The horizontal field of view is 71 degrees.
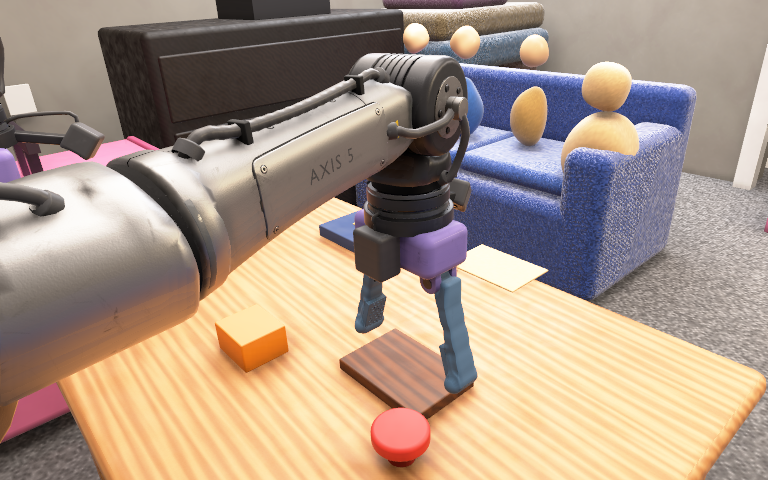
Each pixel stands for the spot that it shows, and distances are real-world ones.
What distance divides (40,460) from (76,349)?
1619mm

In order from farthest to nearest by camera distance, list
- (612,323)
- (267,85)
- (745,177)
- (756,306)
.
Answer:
(745,177) > (267,85) > (756,306) > (612,323)

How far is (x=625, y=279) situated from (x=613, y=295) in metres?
0.149

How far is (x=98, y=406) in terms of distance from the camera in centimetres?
59.8

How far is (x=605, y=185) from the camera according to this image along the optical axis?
1.813 metres

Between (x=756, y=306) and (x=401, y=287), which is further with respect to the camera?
(x=756, y=306)

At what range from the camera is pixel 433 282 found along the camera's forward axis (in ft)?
1.335

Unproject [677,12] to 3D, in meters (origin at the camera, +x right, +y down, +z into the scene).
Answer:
(1.661, -1.288, 3.057)

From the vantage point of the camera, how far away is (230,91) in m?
2.287

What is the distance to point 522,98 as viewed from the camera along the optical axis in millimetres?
2289

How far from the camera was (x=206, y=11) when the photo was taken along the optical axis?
10.749 ft

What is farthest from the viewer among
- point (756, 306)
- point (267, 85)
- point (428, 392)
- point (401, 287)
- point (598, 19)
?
point (598, 19)

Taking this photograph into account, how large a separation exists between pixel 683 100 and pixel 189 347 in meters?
2.047

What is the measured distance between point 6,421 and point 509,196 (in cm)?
205.0

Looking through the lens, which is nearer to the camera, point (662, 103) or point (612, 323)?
point (612, 323)

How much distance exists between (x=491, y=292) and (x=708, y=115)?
2.993 m

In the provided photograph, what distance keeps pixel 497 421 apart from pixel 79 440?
142.9 centimetres

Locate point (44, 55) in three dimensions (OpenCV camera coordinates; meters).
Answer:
(-1.763, -0.958, 2.805)

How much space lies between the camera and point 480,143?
2502mm

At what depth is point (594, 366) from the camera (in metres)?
0.622

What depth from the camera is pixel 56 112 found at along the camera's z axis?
1.460ft

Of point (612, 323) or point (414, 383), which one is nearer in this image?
point (414, 383)

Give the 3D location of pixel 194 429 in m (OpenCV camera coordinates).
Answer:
(-0.196, 0.196, 0.560)
